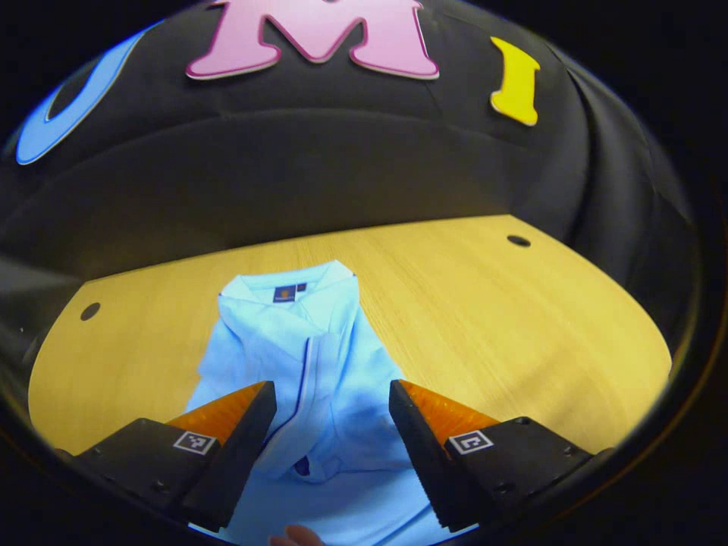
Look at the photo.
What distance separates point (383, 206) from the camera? 39.2 cm
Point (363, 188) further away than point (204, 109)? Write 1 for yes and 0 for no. 1
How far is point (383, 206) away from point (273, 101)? 25.3 cm
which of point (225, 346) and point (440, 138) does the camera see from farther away point (440, 138)
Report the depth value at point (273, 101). 21.3 cm
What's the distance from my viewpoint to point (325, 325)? 22.3 cm
